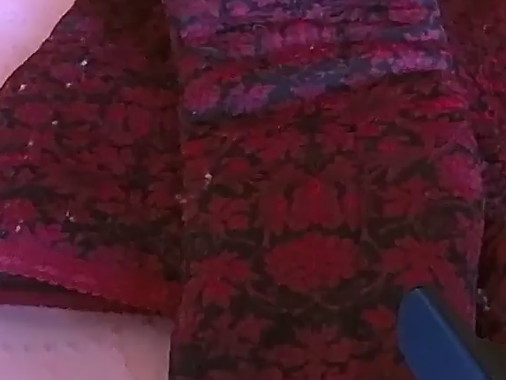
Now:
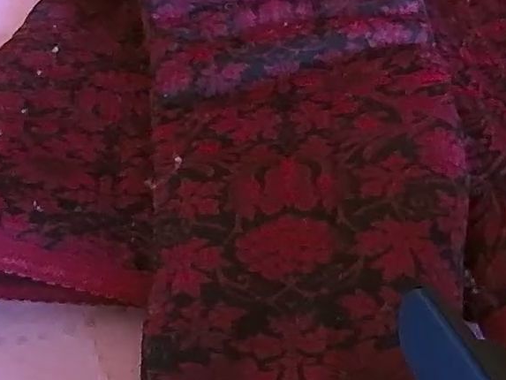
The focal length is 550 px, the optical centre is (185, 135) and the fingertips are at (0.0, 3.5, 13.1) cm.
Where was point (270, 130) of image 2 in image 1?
[297, 150]
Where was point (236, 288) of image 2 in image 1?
[264, 300]
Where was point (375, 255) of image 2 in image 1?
[396, 272]
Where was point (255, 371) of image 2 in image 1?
[281, 379]
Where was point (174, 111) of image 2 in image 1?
[203, 128]
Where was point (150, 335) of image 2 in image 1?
[179, 344]
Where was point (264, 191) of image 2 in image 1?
[292, 208]
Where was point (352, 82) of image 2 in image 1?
[376, 106]
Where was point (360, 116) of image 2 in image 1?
[383, 139]
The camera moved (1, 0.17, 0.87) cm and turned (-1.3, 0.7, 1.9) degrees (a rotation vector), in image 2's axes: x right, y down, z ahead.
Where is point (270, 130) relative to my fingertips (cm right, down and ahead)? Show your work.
Same point in image 1: (297, 150)
Lens distortion: small
Without the rotation = (297, 150) rotated by (1.3, -0.7, -1.9) degrees = (290, 134)
Parallax in x = 290 − 270 = 20 px
Pixels from centre = 290 − 185 = 105 px
Depth = (focal length × move right − pixels from centre × move ahead) / parallax = (550 × 1 − 105 × 0.87) / 20 = (550 − 91.35) / 20 = 458.65 / 20 = 22.9 cm
Right of the camera = (x − centre x) × depth / focal length = (270 − 185) × 22.9 / 550 = 3.5 cm
Down from the camera = (y − centre y) × depth / focal length = (130 − 135) × 22.9 / 550 = -0.2 cm
From the fingertips = (right, down, depth) − fingertips = (3.5, -0.2, 22.9) − (0.0, 3.5, 13.1) = (3.5, -3.7, 9.8) cm
Between the fingers? no
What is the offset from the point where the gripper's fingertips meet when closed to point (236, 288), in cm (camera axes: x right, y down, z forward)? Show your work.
Same point in image 1: (264, 300)
Lens distortion: too large to triangulate
Depth ≈ 17.7 cm
Right of the camera ≈ 1.7 cm
Down from the camera ≈ 5.1 cm
From the fingertips = (right, down, depth) − fingertips = (1.7, 5.1, 17.7) − (0.0, 3.5, 13.1) = (1.7, 1.6, 4.6) cm
Between the fingers? no
